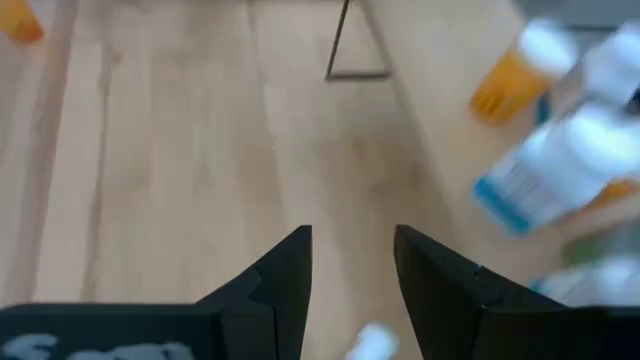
Question: Distance and direction, both horizontal and vertical, from the gripper's aim to the white bottle at x=578, y=153? Give it in inches.
Answer: 5.4 right; 0.2 up

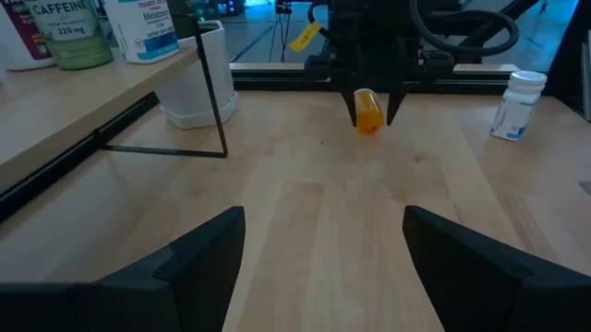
Question: Distance and direction, both horizontal and vertical, from the gripper's aim to the white bottle at x=522, y=95? Give it in inches.
Answer: 10.7 right; 0.6 up

